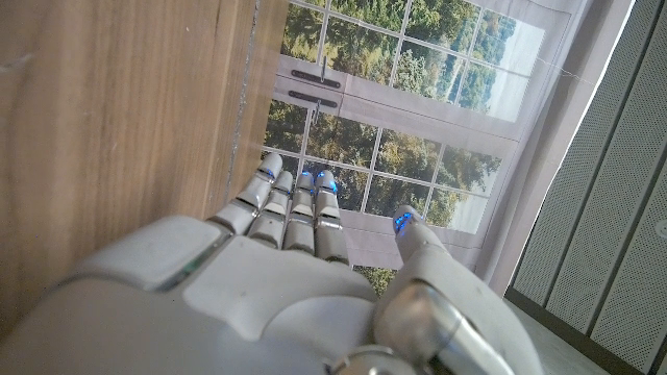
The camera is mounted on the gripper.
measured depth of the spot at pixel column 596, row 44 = 0.635 meters.
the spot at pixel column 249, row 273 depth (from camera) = 0.066 meters.
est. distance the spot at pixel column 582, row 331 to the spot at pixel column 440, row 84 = 1.278 meters.
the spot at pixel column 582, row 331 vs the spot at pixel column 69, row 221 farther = The spot at pixel column 582, row 331.
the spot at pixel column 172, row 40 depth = 0.156 meters.
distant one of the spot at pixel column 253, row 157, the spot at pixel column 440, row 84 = The spot at pixel column 440, row 84.
